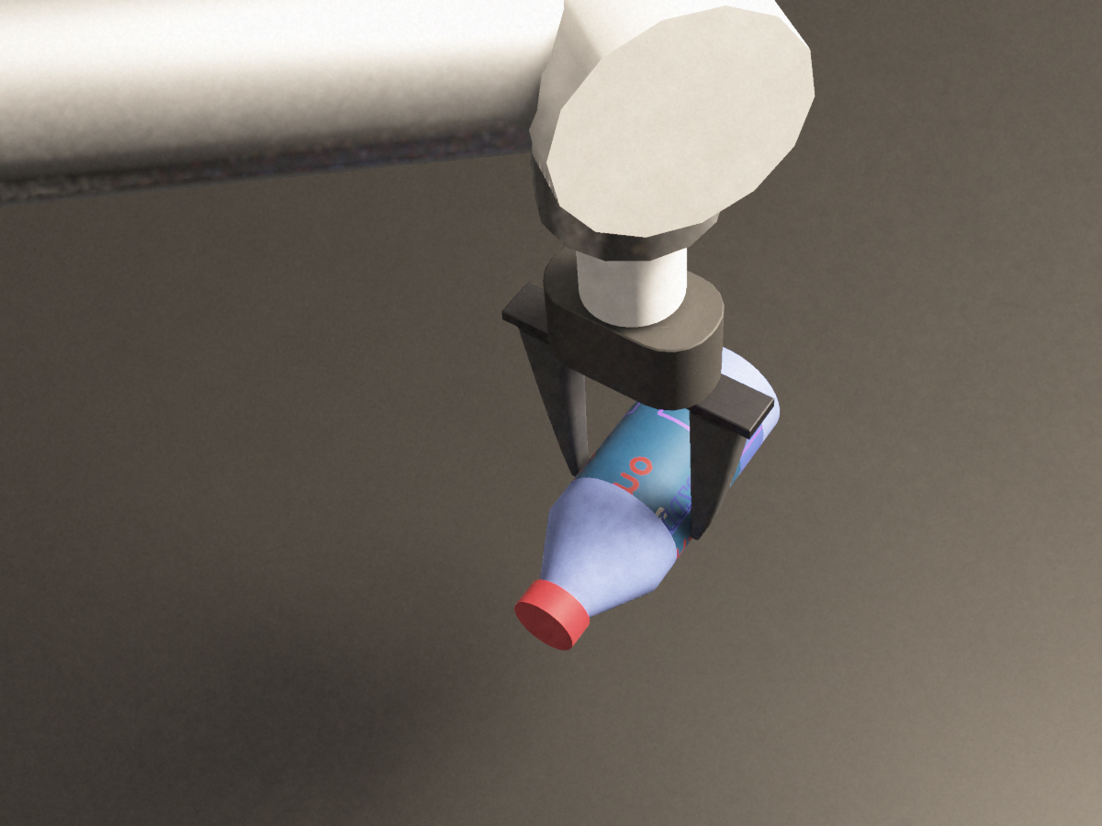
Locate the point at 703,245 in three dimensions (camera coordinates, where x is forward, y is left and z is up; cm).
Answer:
(114.3, -10.7, 11.8)

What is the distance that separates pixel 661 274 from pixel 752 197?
61.2 cm

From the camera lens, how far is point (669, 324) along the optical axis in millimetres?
603

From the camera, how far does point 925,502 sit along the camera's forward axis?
100.6 centimetres

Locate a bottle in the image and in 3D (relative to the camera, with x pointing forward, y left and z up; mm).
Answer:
(624,517), at (688, -31, -44)

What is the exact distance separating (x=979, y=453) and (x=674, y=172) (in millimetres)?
587

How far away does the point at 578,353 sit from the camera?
628 millimetres

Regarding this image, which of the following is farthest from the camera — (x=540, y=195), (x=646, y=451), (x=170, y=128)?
(x=646, y=451)

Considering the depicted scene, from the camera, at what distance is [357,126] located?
1.513ft

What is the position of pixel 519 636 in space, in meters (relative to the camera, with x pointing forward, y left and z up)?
(0.941, 0.018, -0.129)

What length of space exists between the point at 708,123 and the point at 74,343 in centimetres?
69.0

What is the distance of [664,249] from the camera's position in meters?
0.550

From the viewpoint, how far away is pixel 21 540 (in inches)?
38.51

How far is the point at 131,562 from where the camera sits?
3.181 ft

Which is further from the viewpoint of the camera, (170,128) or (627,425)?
(627,425)

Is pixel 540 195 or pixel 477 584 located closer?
pixel 540 195

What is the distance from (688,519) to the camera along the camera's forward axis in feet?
2.316

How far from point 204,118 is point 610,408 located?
626 mm
